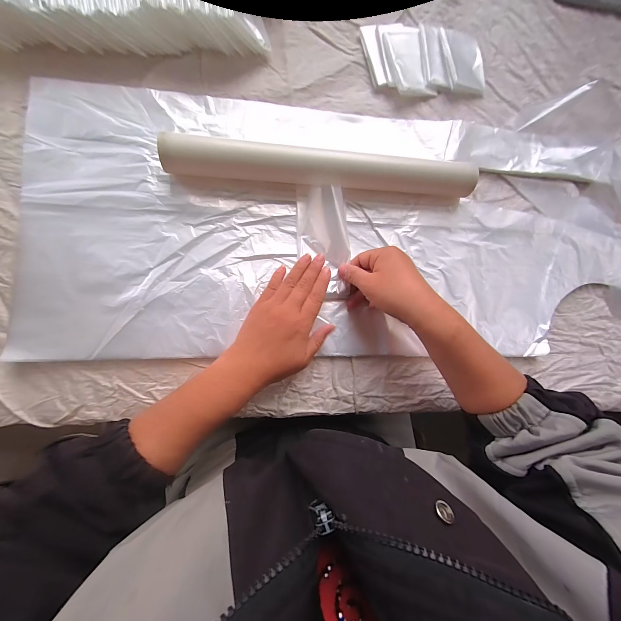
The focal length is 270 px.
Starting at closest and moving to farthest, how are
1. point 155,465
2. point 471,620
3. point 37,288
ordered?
point 471,620
point 155,465
point 37,288

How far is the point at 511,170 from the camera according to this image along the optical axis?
375 millimetres

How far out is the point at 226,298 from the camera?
31.3 centimetres

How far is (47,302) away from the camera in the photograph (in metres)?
0.287

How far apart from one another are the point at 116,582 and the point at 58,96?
445 millimetres

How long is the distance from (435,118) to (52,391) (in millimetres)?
577

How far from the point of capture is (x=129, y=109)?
1.014ft

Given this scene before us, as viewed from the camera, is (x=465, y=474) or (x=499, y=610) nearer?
(x=499, y=610)

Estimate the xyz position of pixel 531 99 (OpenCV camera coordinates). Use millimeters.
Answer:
(323, -308, 398)

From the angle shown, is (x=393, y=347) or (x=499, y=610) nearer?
(x=499, y=610)

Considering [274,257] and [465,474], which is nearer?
[465,474]

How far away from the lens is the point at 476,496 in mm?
211

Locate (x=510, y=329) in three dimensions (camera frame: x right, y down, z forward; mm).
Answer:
(260, 25, 354)

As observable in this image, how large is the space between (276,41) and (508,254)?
0.411m

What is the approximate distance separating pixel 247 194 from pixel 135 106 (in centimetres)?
15.8

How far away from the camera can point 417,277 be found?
27.8 centimetres

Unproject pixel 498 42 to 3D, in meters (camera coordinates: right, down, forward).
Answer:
(0.276, -0.395, 0.401)

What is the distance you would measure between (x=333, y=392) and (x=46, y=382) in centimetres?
31.5

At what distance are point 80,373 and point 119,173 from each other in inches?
8.81

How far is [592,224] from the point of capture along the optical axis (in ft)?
1.265

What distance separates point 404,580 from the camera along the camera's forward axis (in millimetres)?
118

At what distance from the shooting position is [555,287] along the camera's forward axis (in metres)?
0.367

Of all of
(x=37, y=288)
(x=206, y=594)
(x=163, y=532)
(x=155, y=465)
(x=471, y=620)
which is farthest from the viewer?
(x=37, y=288)
